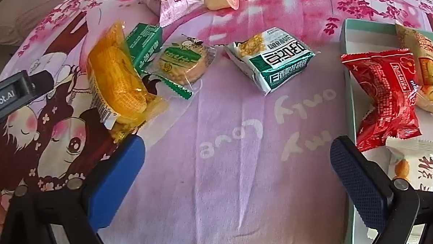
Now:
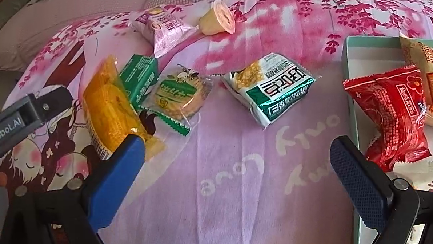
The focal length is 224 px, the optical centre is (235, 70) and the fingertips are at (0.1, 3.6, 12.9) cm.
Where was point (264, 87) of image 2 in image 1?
[266, 56]
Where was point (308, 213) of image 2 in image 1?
[304, 180]
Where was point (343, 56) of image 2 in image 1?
[341, 37]
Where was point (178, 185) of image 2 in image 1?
[177, 148]
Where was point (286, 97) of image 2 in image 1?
[287, 67]
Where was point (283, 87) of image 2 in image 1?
[284, 58]
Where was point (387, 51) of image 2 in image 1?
[383, 37]
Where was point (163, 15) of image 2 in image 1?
out of view
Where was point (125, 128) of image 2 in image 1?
[130, 87]
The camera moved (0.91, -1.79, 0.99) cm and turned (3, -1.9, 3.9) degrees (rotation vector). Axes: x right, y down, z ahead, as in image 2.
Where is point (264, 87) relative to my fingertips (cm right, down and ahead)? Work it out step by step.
Match in image 1: (266, 56)
Lens distortion: small
With the camera's turn undone = (266, 56) rotated by (-3, 1.9, -3.9) degrees = (273, 65)
Disparity in y = 65 - 87 = -22 px
Pixels from centre = 65 - 70 = -5 px
Depth = (focal length × move down - pixels from centre × move ahead) / disparity = (224 × (-1.79) - (-5) × 0.99) / (-22) = (-400.96 - (-4.95)) / (-22) = -396.01 / (-22) = 18.0 cm
Right of the camera = (x - centre x) × depth / focal length = (264 - 235) × 18.0 / 224 = 2.3 cm
Down from the camera = (y - centre y) × depth / focal length = (87 - 70) × 18.0 / 224 = 1.4 cm
From the fingertips = (right, down, depth) - fingertips = (2.3, 1.4, 18.0) - (0.1, 3.6, 12.9) = (2.2, -2.2, 5.1) cm
Is that point where the fingertips would close? no
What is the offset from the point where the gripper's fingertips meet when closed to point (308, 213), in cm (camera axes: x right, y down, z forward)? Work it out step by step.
Match in image 1: (304, 180)
Lens distortion: too large to triangulate
Depth ≈ 13.1 cm
Right of the camera ≈ 5.3 cm
Down from the camera ≈ 10.3 cm
From the fingertips = (right, down, depth) - fingertips = (5.3, 10.3, 13.1) - (0.1, 3.6, 12.9) = (5.2, 6.7, 0.2) cm
Is that point where the fingertips would close? no
